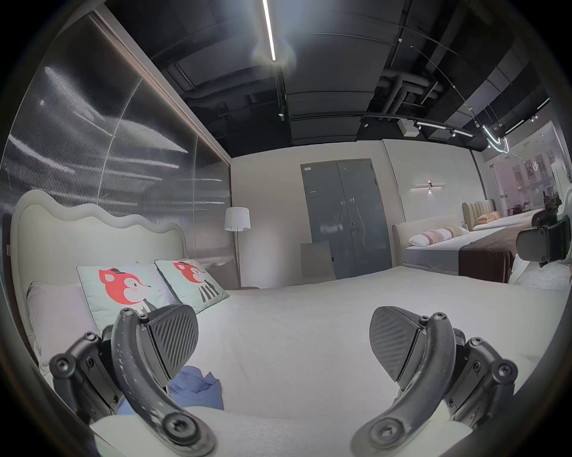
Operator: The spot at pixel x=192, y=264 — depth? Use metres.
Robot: Around 1.05 m.
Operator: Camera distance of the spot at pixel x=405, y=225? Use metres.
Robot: Around 2.59 m.
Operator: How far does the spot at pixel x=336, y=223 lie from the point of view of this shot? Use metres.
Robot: Around 2.89 m.
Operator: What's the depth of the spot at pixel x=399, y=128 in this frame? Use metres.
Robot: Around 2.99 m.
